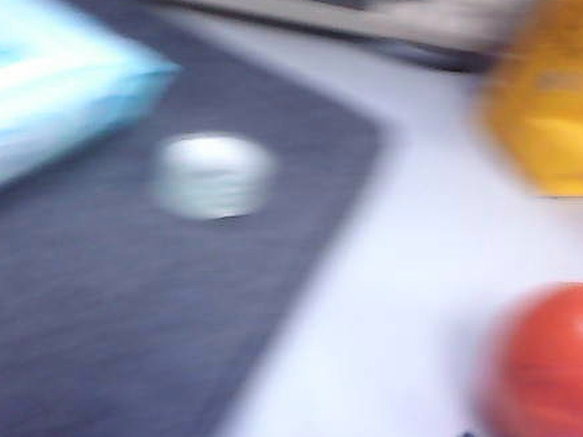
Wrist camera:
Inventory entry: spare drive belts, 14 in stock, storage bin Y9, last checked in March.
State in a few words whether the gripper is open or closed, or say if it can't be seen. Can't tell, gripper not visible
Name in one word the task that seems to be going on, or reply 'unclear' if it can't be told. Unclear
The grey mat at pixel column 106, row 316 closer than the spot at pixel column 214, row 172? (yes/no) yes
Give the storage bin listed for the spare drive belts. Bin Y9
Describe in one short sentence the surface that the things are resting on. Things are resting on a pale surface partly covered by a dark grey mat.
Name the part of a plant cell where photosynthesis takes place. The chloroplast
